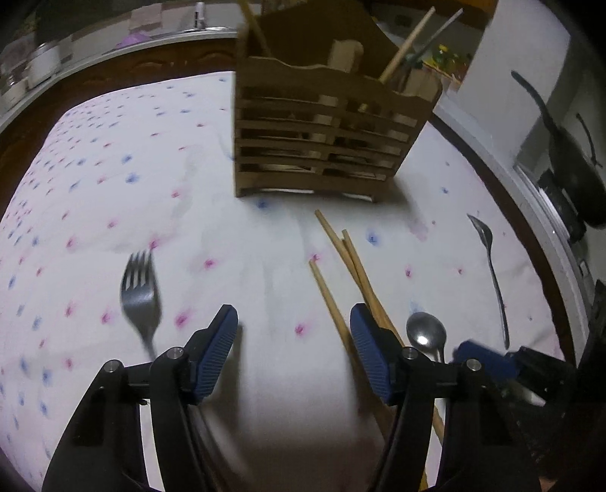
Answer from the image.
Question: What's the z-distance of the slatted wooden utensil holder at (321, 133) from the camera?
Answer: Judging by eye, the slatted wooden utensil holder at (321, 133) is 15.2 cm from the camera.

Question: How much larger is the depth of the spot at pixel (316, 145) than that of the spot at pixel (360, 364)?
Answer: Taking the spot at pixel (360, 364) as the reference, the spot at pixel (316, 145) is farther away by 2.7 cm.

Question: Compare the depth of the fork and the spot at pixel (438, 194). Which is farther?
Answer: Of the fork and the spot at pixel (438, 194), the more distant from the viewpoint is the spot at pixel (438, 194).

